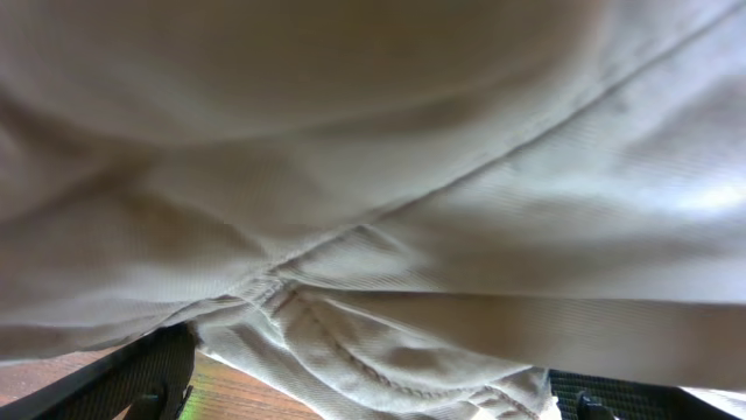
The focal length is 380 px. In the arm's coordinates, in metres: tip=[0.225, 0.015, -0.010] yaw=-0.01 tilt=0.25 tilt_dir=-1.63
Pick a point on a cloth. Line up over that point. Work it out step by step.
Cloth: at (413, 188)
Spot straight below the gripper: (370, 344)
Gap right in the picture ≈ 0.008 m
Gap up in the picture ≈ 0.045 m
Picture right, in the arm's axes = (cos(yaw), sin(yaw)) = (cos(-0.01), sin(-0.01)) = (1.000, -0.010)
Picture up, in the arm's axes = (-sin(yaw), cos(yaw)) = (0.010, 1.000)
Move = gap right × picture right + gap up × picture up = 0.008 × (1.000, -0.010) + 0.045 × (0.010, 1.000) = (0.008, 0.045) m
Goal = tip + move = (0.225, 0.015) + (0.008, 0.045) = (0.233, 0.060) m
Length of the move = √(0.008² + 0.045²) = 0.046 m
Lined up before the move (within 0.02 m)? 0.046 ≥ 0.02, so no
